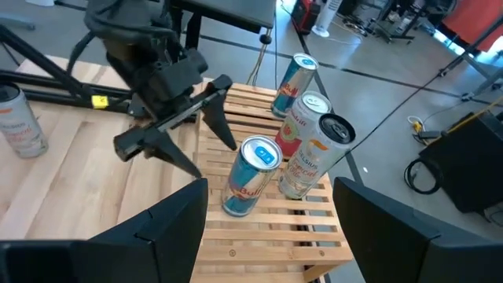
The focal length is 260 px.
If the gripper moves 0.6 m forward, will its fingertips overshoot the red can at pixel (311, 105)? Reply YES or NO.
YES.
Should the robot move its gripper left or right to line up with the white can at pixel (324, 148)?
right
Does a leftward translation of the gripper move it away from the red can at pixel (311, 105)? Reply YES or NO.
YES.
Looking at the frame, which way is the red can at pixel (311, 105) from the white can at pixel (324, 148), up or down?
up
